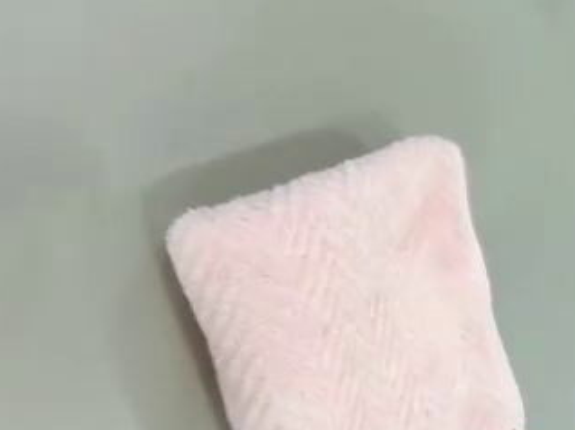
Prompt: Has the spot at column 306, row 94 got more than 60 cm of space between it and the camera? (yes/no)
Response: No.

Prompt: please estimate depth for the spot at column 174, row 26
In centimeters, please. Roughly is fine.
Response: 35 cm, roughly.

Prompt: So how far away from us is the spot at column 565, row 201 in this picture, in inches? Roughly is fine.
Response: Looks like 23 in.

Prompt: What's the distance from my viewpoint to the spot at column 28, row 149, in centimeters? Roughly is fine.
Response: The depth is 29 cm.

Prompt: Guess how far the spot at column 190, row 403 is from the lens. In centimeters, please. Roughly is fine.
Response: The spot at column 190, row 403 sits about 33 cm away.

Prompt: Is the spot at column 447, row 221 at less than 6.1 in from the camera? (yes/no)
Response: No.

